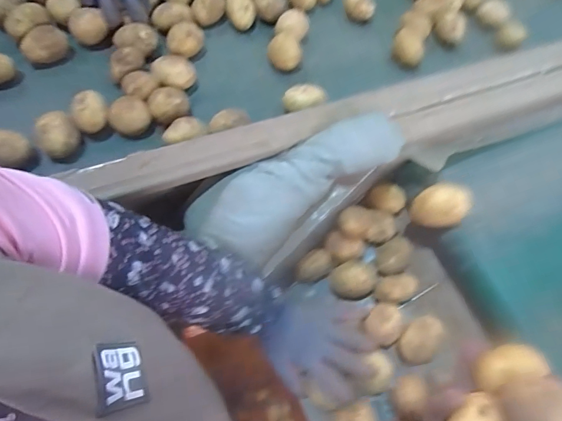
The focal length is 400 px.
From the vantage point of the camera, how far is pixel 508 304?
1.644ft

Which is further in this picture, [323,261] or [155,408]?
[323,261]

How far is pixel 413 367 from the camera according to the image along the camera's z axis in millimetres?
551

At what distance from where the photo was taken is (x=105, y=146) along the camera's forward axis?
1.832 feet

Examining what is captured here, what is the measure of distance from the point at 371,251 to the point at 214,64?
15.24 inches

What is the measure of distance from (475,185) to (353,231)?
0.18 metres

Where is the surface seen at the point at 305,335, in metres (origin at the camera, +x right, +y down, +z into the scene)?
(0.032, 0.165, 0.532)

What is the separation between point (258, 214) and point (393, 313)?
0.737 ft

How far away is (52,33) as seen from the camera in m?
0.59

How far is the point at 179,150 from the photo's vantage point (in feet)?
1.62

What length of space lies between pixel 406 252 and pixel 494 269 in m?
0.12

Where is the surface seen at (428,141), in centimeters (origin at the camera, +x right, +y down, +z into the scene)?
(20.7, -9.6, 56.5)

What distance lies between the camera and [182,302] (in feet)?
1.37

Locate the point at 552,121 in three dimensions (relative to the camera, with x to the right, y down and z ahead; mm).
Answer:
(428, -141, 636)

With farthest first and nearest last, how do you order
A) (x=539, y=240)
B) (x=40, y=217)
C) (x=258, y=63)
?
(x=258, y=63) → (x=539, y=240) → (x=40, y=217)

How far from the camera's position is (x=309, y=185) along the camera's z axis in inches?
19.85

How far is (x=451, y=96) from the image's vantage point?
591 millimetres

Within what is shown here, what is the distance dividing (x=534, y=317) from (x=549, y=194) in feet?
0.64

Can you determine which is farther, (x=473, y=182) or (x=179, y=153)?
(x=473, y=182)

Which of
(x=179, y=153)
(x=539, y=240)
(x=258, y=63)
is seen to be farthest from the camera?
(x=258, y=63)

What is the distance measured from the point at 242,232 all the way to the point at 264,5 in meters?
0.41

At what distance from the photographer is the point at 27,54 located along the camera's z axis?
1.933ft

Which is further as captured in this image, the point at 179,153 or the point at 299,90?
the point at 299,90
